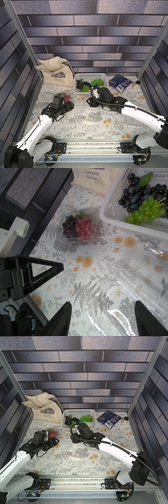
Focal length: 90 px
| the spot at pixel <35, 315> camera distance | 42 centimetres |
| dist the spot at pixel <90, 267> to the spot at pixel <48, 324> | 29 centimetres |
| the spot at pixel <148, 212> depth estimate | 25 centimetres |
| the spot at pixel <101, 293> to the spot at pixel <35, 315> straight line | 29 centimetres |
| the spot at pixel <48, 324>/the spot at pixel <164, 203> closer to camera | the spot at pixel <48, 324> |
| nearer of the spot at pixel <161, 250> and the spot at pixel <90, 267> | the spot at pixel <161, 250> |
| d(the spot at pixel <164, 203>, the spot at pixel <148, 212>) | 5 centimetres |
